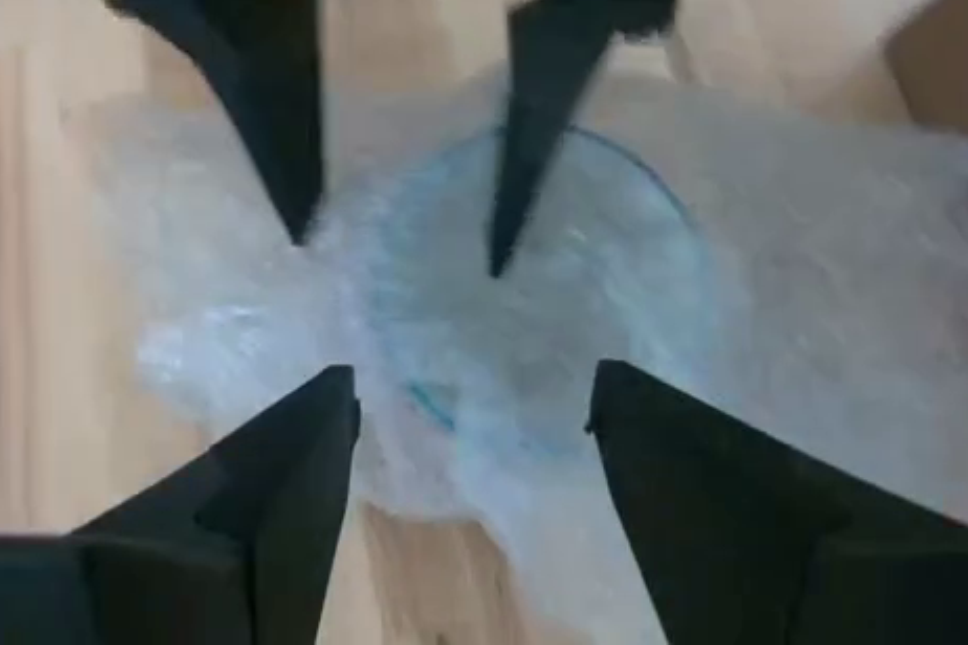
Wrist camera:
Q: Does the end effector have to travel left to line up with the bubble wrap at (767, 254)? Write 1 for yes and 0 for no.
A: 0
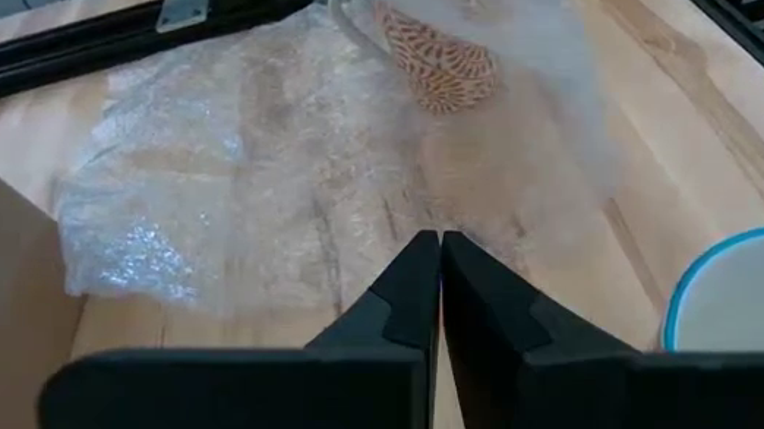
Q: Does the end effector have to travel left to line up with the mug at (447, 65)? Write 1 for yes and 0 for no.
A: 0
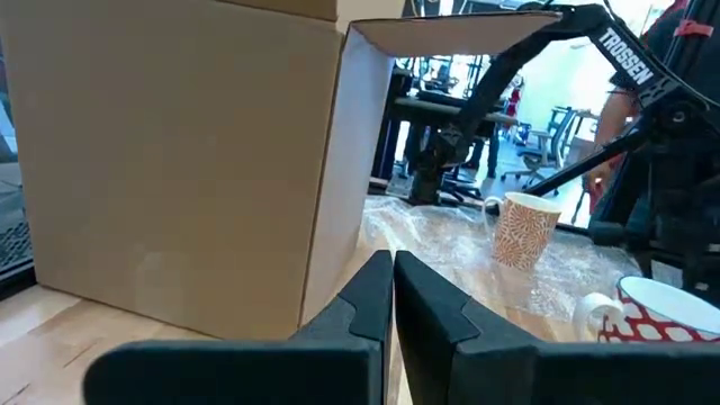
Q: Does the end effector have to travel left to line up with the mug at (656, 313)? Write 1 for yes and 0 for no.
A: 0
